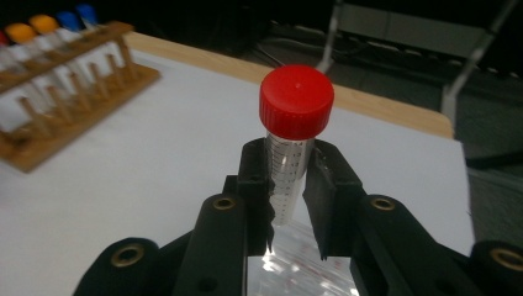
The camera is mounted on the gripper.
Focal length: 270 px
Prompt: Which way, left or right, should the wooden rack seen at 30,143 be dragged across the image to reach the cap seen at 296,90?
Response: Right.

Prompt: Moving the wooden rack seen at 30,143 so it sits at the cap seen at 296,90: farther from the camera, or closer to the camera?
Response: Closer.

